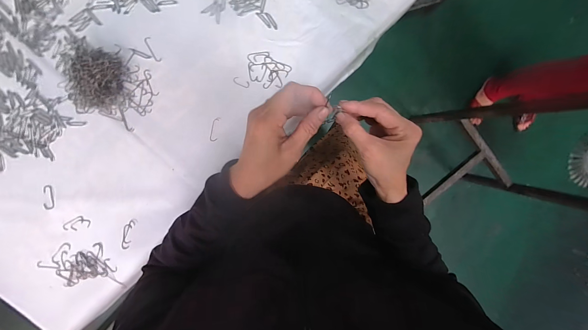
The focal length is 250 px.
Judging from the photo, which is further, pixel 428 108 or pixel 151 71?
pixel 428 108

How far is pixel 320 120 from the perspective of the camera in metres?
0.245

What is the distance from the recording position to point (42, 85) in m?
0.422

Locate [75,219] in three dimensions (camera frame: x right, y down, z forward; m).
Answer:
(-0.392, 0.097, 0.446)

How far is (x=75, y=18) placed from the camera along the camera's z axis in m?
0.415

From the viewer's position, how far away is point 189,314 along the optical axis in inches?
9.02

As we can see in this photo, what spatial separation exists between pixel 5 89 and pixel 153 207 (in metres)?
0.308

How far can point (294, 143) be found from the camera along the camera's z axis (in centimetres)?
24.4

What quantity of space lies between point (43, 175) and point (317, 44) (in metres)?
0.532

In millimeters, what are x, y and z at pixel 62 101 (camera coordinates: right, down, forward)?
(-394, -108, 423)

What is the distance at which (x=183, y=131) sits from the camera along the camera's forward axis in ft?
1.455

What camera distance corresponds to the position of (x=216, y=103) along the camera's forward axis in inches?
17.44

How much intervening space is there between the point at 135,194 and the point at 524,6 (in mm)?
1864

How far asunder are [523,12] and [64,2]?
1.827m

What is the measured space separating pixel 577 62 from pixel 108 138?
1.492 m

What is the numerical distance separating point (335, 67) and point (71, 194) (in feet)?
1.719

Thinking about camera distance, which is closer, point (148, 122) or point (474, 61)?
point (148, 122)

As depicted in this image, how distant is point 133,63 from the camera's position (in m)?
0.426

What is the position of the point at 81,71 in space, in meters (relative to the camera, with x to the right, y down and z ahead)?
(-0.329, -0.146, 0.384)

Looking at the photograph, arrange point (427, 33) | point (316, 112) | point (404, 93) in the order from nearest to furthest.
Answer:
point (316, 112)
point (427, 33)
point (404, 93)

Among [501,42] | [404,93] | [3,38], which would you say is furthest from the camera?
[404,93]

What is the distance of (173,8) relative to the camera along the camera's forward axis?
424 mm

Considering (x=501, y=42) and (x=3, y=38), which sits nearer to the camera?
(x=3, y=38)
